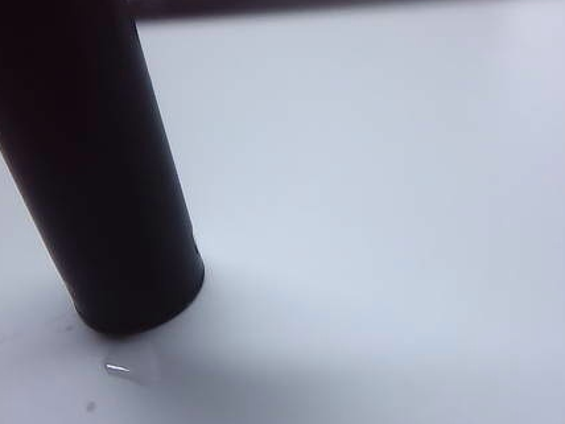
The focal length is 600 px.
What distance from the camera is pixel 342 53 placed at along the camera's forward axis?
20.14 inches

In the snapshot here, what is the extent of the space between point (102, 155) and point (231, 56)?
12.78 inches

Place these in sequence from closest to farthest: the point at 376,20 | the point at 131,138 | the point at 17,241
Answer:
the point at 131,138 → the point at 17,241 → the point at 376,20

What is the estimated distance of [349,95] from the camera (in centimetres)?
44.7

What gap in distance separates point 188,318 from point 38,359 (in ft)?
0.23

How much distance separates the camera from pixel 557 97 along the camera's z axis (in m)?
0.41

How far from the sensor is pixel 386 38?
0.52 m

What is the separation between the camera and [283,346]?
263mm

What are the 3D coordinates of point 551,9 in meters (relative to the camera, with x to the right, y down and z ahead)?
(0.233, -0.175, 0.526)

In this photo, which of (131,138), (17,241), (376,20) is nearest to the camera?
(131,138)

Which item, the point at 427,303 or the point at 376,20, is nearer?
the point at 427,303

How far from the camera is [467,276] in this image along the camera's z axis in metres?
0.28

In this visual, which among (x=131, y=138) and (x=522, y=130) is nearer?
(x=131, y=138)

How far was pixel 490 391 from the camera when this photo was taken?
0.23 metres

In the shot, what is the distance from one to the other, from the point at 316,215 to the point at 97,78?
154mm

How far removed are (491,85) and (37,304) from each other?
13.07 inches

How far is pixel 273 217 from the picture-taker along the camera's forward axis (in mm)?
341

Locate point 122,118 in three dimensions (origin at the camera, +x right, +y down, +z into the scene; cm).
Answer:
(-6.1, -3.5, 23.1)

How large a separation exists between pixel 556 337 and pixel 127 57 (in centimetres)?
20.5

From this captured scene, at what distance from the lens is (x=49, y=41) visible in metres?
0.20

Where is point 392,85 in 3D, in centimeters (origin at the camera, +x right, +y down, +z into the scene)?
(8.3, -9.5, 45.2)

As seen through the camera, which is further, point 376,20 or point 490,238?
point 376,20

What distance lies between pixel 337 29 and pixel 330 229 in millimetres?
289
